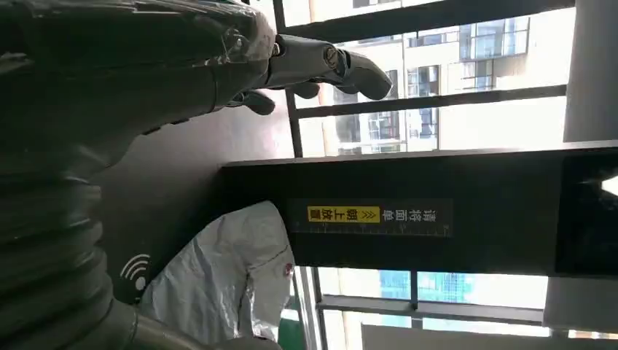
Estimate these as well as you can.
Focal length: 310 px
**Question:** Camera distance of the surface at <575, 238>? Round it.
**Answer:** 32 cm

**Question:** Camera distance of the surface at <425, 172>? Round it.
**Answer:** 35 cm

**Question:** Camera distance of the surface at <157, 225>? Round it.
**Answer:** 30 cm

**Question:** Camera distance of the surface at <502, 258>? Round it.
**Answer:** 34 cm

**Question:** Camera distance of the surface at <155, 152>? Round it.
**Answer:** 31 cm

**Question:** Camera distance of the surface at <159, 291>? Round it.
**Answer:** 29 cm

